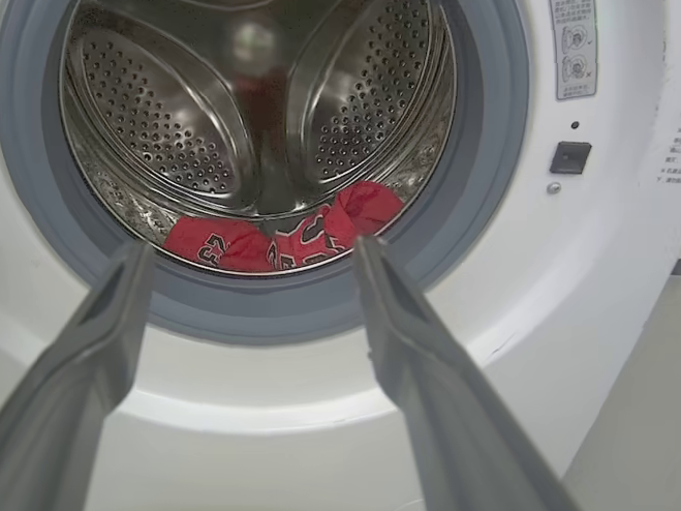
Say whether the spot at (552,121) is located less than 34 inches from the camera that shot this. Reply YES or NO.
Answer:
YES
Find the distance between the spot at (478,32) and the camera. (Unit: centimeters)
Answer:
31 centimeters
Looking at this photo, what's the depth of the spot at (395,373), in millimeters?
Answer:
83 millimeters
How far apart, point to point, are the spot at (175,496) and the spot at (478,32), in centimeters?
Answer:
47 centimeters
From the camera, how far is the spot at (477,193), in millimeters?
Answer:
369 millimeters
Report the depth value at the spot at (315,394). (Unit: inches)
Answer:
18 inches
